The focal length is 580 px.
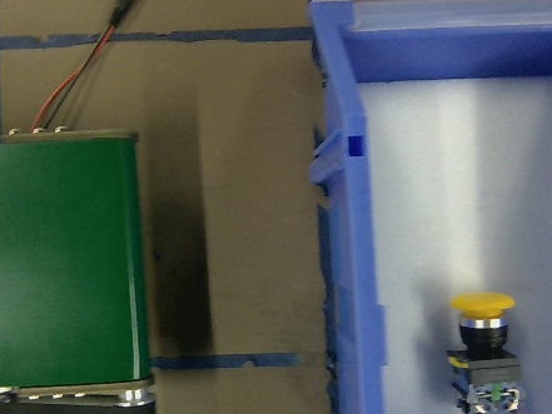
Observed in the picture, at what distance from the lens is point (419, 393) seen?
0.40m

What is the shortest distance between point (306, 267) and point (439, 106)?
14.4cm

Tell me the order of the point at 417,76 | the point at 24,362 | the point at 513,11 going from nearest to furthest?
1. the point at 24,362
2. the point at 513,11
3. the point at 417,76

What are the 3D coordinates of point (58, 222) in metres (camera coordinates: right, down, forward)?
(-0.134, 0.009, 0.350)

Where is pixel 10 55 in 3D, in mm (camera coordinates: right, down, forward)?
(-194, -111, 420)

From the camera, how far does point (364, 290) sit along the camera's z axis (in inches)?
11.41

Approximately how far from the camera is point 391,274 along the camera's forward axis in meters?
0.40

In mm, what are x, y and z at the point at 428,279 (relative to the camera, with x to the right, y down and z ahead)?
(104, 50, 403)

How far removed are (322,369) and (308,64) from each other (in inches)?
8.82

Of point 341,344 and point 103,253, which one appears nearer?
point 103,253

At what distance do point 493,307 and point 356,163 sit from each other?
0.509ft

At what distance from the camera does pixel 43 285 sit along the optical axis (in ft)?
1.14

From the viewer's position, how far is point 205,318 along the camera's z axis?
1.377 feet

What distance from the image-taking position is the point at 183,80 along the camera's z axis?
42.8 centimetres

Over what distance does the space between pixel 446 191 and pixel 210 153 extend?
0.17 metres

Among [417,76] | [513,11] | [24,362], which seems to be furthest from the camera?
[417,76]

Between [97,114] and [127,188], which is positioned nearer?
[127,188]

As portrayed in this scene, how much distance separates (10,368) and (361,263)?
0.22 m

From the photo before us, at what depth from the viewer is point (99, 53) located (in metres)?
0.42

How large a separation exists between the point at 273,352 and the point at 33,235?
0.19 meters

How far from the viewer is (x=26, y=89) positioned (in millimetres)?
420

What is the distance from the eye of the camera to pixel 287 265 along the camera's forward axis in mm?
426
